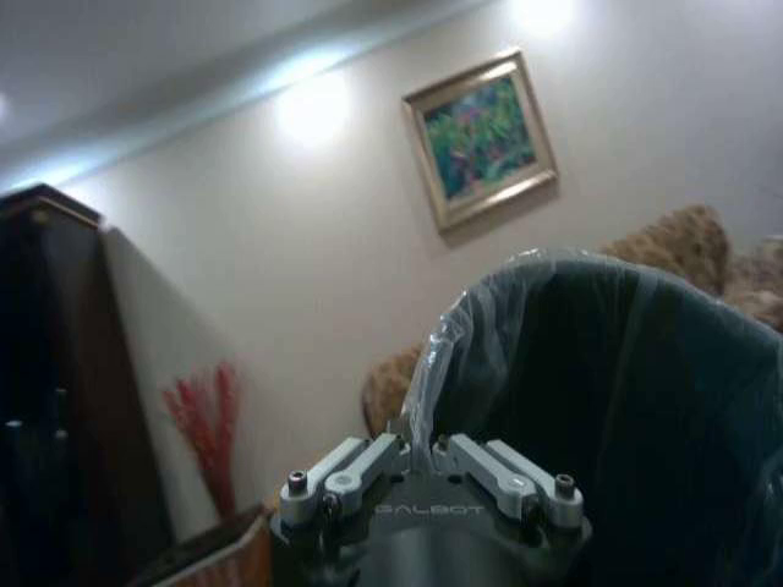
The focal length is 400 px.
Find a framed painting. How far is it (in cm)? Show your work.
Pixel: (482, 143)
Opposite edges: (419, 159), (542, 120)
Size in pixels = sqrt((542 - 419)^2 + (159 - 120)^2) = 129 px
Actual size: about 79.2 cm
Depth = focal length * actual size / size in pixels = 400 * 79.2 / 129 = 245.6 cm
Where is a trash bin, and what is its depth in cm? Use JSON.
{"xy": [620, 378], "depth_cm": 29.8}
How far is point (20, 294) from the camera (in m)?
1.781
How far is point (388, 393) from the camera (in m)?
1.937
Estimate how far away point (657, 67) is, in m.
2.565
